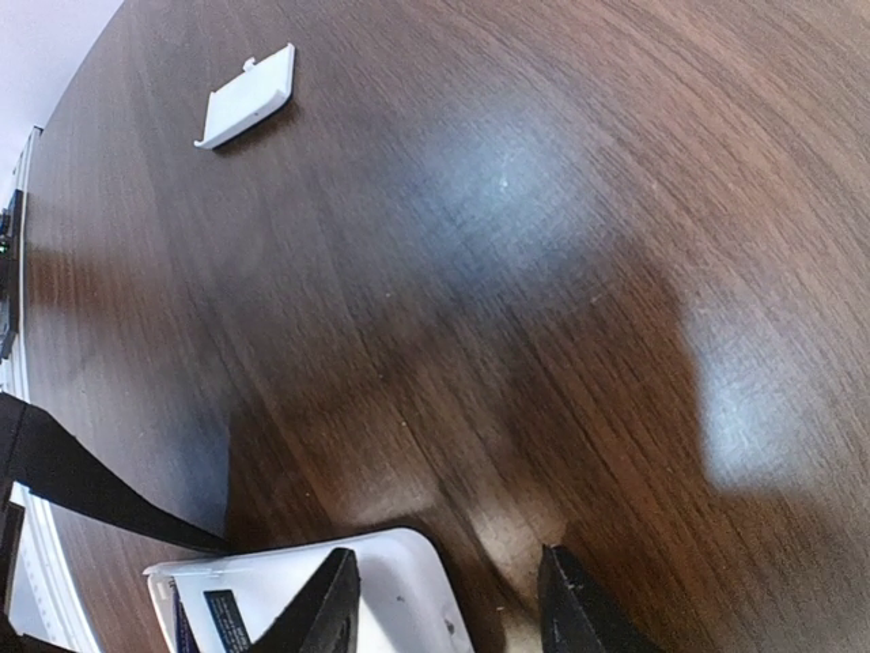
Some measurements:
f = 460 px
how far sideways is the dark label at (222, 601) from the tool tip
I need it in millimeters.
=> 69 mm to the left
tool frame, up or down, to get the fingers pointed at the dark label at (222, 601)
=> down
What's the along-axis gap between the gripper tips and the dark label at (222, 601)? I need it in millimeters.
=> 6 mm
